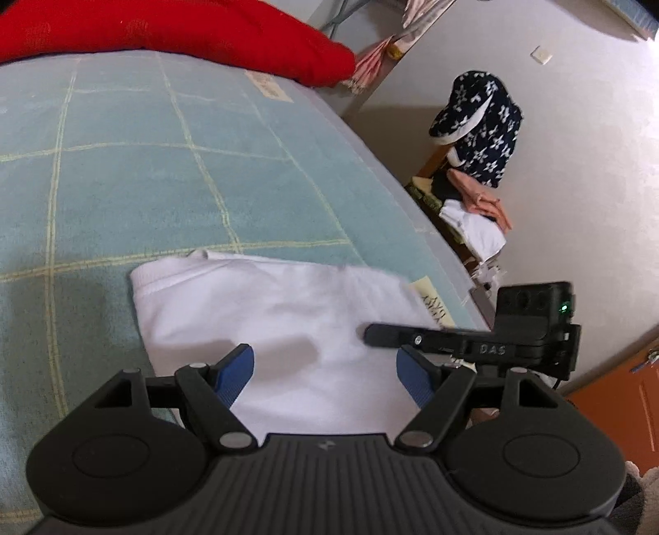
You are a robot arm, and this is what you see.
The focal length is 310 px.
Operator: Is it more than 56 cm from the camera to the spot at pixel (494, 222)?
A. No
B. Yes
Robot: B. Yes
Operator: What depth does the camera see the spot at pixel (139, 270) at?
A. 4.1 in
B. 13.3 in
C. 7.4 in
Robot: C. 7.4 in
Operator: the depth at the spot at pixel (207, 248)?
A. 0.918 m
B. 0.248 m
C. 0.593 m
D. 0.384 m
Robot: B. 0.248 m
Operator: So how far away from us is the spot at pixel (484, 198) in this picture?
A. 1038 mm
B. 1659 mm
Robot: A. 1038 mm
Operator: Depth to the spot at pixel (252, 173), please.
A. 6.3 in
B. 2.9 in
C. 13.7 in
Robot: C. 13.7 in
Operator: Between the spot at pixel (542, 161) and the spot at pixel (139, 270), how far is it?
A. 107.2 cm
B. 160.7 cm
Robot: B. 160.7 cm
